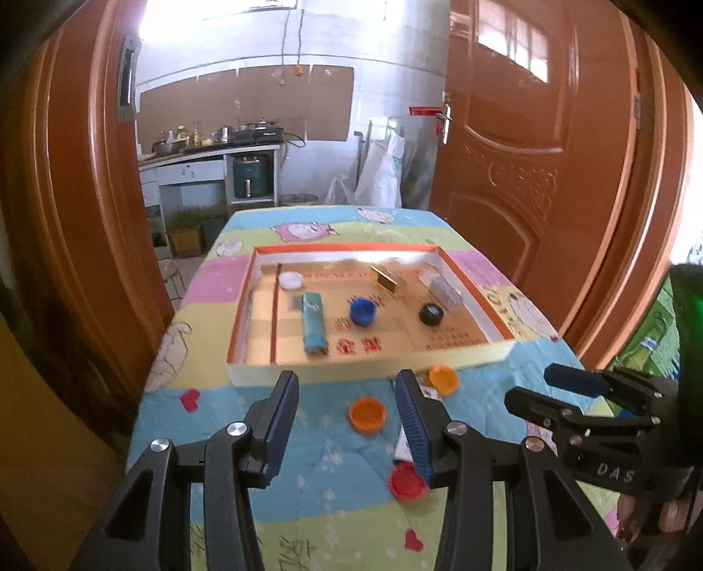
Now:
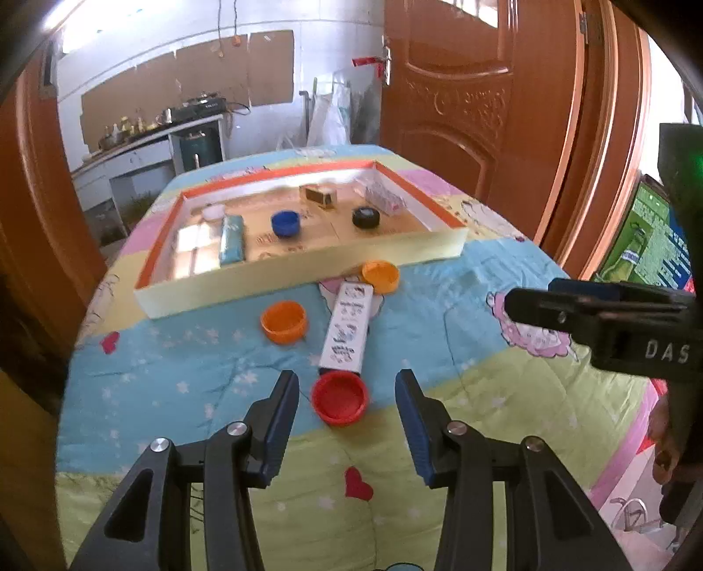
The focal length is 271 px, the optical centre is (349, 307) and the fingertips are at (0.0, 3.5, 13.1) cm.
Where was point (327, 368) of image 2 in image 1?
[402, 460]
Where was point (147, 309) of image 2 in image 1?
[232, 378]
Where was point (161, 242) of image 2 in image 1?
[240, 307]
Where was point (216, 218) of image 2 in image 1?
[292, 288]
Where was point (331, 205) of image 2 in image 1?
[400, 295]
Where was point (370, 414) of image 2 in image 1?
[427, 493]
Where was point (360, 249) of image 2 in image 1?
[428, 353]
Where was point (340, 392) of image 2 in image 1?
[409, 477]
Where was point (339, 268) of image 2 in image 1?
[410, 368]
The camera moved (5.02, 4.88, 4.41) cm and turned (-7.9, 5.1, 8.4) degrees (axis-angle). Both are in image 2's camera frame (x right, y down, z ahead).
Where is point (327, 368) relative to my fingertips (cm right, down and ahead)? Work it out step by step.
Same point in image 1: (402, 460)
Lens distortion: too large to triangulate
Estimated depth: about 15.3 cm
Right of the camera: about -1.2 cm
Down from the camera: about 3.6 cm
Offset = (right, down, depth) - fingertips = (-1.2, 3.6, 15.3) - (0.0, 3.5, 13.1) = (-1.2, 0.1, 2.2) cm
Is that point where the fingertips would close? no
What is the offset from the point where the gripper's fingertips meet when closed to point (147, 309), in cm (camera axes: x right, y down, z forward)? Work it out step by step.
Same point in image 1: (232, 378)
Lens distortion: too large to triangulate
Estimated depth: about 17.3 cm
Right of the camera: about -16.3 cm
Down from the camera: about 0.2 cm
Offset = (right, down, depth) - fingertips = (-16.3, 0.2, 17.3) - (0.0, 3.5, 13.1) = (-16.3, -3.3, 4.2) cm
Is that point where the fingertips would close? no
